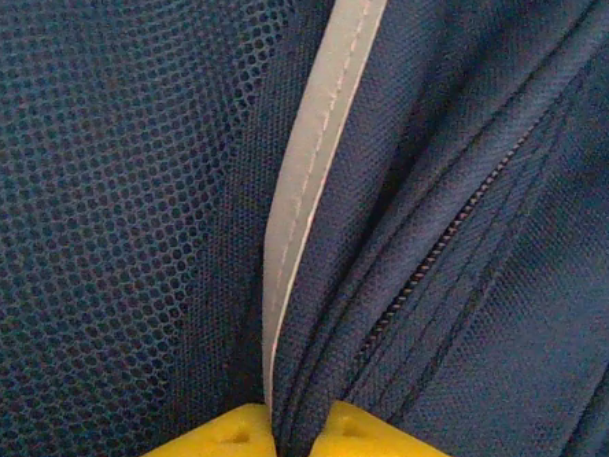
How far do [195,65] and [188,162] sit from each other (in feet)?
0.070

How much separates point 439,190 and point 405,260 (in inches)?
0.51

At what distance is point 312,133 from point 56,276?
0.053 m

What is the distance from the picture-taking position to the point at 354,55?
0.086 m

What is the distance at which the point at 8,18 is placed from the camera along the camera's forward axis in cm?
9.9

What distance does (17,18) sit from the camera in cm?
10.0

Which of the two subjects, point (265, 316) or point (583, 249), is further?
point (583, 249)

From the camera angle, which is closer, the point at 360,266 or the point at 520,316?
the point at 360,266

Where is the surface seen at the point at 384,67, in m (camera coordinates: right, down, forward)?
(0.013, -0.026, 0.089)

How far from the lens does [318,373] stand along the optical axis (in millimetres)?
82

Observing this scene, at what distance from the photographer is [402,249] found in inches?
3.39

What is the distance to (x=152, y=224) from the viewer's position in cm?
10.4

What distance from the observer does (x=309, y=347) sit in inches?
3.37

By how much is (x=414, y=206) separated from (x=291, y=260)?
0.87 inches

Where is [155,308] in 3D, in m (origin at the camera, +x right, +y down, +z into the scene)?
(-0.029, 0.015, 0.102)

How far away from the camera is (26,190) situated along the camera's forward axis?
0.316 feet

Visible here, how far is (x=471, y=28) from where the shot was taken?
0.107 meters

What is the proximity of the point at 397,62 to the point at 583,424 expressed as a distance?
0.343 feet

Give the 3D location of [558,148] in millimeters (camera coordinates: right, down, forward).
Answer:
(65, -20, 139)

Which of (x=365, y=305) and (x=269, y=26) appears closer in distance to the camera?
(x=365, y=305)
